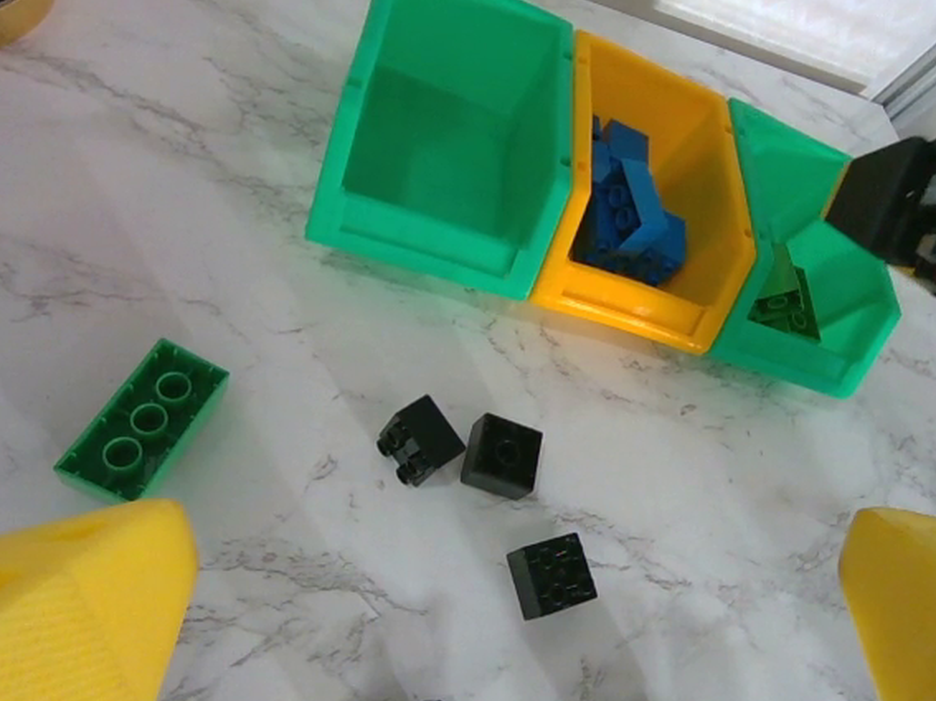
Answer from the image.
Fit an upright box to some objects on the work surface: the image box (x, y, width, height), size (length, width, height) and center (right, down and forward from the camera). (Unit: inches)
black toy brick: [376, 394, 90, 93], [1.2, 1.0, 1.2], [-1.0, 1.8, 12.0] in
black toy brick: [507, 533, 91, 87], [1.3, 1.2, 0.9], [1.4, 4.2, 12.0] in

